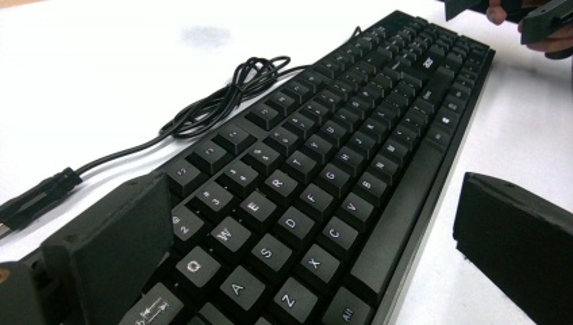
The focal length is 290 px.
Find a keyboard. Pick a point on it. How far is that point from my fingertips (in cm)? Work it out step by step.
Where the fingertips would meet: at (311, 182), depth ≈ 11.4 cm
Keyboard: at (304, 186), depth ≈ 16.0 cm
Forward = object depth - fingertip depth = 16.0 - 11.4 = 4.6 cm
Right of the fingertips ≈ 0.0 cm
Down from the fingertips ≈ 0.5 cm
Distance = sqrt(forward^2 + right^2 + down^2) = sqrt(4.6^2 + 0.0^2 + 0.5^2) = 4.6 cm
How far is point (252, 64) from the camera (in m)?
0.25
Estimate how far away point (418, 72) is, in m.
0.26
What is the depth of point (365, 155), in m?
0.18
